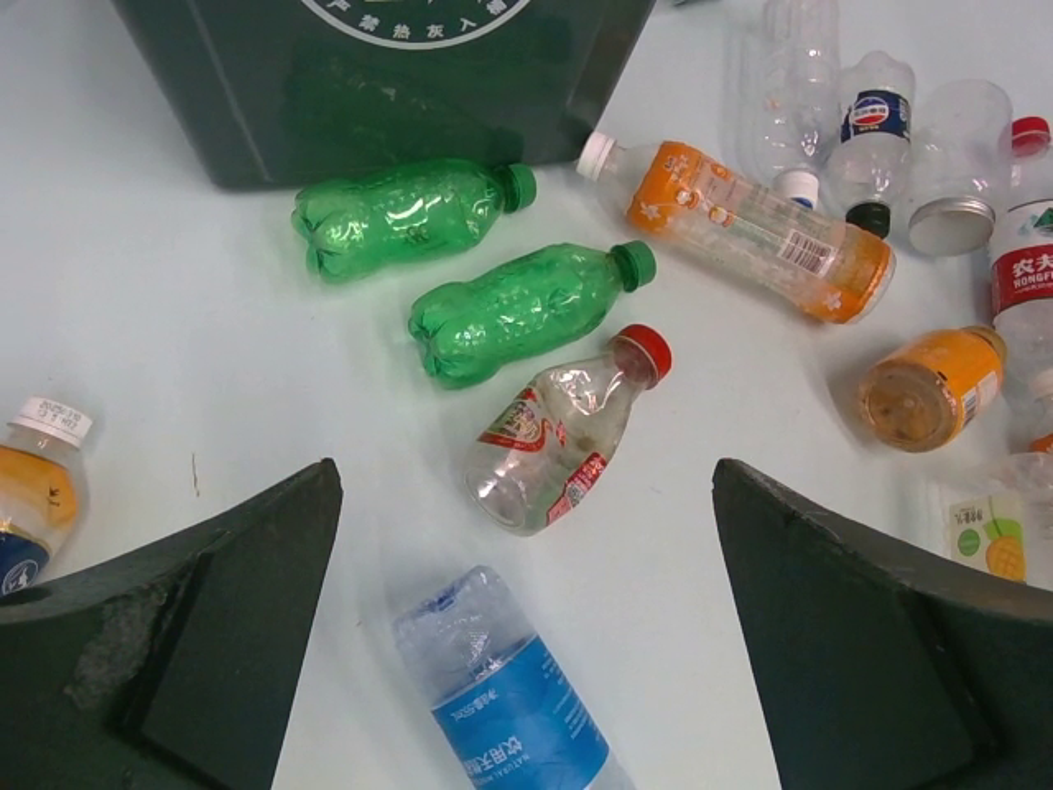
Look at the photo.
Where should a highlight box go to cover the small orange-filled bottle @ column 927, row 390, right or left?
right
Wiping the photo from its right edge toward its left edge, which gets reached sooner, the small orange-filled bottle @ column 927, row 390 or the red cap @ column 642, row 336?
the small orange-filled bottle
